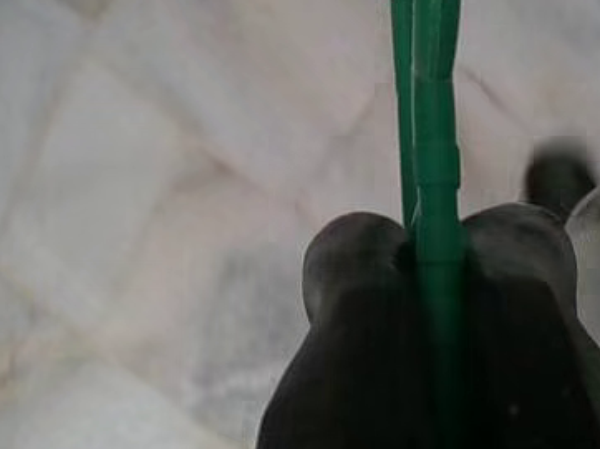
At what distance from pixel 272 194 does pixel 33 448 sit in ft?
1.347

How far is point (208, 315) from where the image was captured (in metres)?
0.697

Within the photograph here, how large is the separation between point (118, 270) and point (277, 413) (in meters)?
0.676

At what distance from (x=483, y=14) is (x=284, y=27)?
0.183m

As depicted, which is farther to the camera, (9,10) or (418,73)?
(9,10)

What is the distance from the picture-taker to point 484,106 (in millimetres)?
590

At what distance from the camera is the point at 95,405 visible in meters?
0.751

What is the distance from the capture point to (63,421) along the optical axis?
2.514 ft

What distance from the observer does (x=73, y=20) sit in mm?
680

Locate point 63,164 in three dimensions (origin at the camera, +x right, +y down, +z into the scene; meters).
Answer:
(-0.239, -0.061, 0.710)

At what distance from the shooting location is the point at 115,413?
0.747 m

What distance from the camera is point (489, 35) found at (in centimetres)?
57.9

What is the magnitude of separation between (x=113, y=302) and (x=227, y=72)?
270 mm

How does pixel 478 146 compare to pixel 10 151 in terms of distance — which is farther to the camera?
pixel 10 151

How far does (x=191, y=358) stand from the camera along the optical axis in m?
0.711

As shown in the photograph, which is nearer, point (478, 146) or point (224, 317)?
point (478, 146)

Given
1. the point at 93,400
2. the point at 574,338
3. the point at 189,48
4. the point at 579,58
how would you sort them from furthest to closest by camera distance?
the point at 93,400 > the point at 189,48 > the point at 579,58 > the point at 574,338

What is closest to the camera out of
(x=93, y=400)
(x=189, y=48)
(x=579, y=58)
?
(x=579, y=58)

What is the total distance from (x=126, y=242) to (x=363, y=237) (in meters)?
0.649

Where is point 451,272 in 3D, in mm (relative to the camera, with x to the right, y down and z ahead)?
(18, 6, 76)

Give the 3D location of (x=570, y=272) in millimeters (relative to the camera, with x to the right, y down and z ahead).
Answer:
(33, 6, 79)

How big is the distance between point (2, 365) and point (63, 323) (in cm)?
9.5

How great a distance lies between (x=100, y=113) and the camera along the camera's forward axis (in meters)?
0.689
